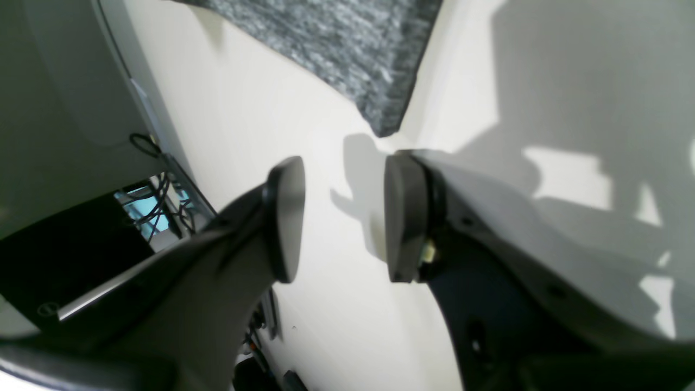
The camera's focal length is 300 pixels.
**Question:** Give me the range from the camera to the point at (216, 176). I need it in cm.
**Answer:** about 32.5 cm

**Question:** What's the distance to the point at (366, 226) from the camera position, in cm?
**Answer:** about 15.1 cm

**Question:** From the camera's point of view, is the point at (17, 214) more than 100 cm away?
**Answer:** no

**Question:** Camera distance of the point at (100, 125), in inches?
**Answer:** about 22.0 in

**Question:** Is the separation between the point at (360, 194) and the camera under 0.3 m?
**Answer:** yes

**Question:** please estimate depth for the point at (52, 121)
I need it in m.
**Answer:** about 0.505 m

